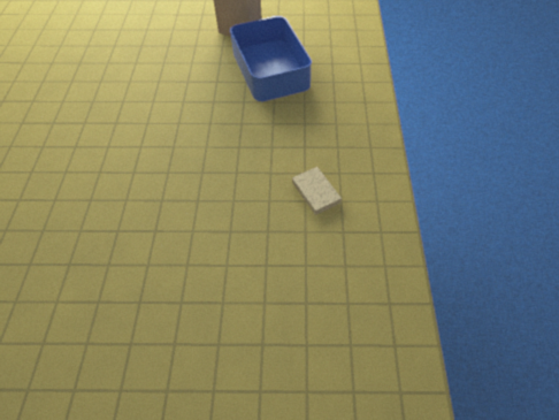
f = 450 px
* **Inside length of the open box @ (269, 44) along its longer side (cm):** 17.0
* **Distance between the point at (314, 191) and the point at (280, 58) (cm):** 35.9
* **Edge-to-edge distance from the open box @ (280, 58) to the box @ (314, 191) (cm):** 19.5
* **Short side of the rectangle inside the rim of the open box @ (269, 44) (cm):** 11.5
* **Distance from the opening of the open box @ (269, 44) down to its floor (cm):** 5.6
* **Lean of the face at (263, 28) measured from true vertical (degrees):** 0
